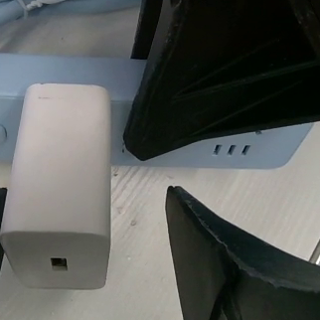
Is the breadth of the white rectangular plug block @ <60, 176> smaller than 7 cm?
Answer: yes
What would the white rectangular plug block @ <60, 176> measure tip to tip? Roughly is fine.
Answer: 8 cm
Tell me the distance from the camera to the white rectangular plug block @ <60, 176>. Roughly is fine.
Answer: 12 cm
